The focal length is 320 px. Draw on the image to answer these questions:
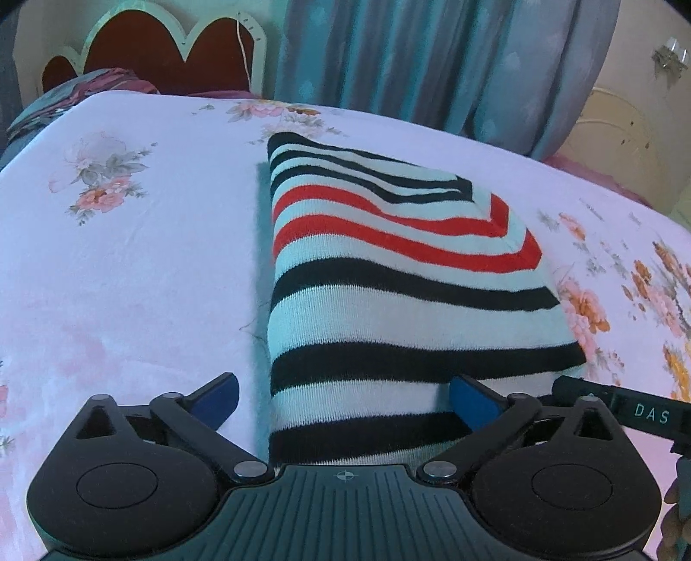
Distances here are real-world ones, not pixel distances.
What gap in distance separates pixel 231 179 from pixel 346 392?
251 mm

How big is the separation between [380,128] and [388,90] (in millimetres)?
1007

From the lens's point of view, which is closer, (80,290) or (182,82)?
(80,290)

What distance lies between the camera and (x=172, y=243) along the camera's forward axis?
224mm

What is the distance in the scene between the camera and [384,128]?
44.9 cm

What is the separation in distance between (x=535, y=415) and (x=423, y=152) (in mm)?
416

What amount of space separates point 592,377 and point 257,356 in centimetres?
27.0

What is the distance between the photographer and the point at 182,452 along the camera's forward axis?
0.062 metres

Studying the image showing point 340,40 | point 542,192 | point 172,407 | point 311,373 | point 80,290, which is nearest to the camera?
point 172,407

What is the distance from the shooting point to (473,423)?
0.114m

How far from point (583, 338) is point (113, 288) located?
392 mm

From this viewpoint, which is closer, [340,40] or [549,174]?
[549,174]

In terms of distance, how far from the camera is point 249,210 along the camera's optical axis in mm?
264

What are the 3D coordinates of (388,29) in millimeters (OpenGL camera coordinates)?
(176, 1116, -987)

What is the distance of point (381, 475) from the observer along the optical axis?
0.199 feet

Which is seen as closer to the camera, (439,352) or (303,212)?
(439,352)

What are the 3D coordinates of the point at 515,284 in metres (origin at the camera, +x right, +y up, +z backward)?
(0.122, 0.011, -0.212)

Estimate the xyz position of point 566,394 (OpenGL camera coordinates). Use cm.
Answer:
(13.0, -5.6, -15.3)

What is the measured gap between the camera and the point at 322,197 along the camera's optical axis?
0.679 ft

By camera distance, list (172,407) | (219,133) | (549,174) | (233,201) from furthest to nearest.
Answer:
(549,174) > (219,133) > (233,201) > (172,407)

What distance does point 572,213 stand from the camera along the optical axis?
1.356ft

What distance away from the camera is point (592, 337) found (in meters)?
0.245

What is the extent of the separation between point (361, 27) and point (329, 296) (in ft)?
4.531
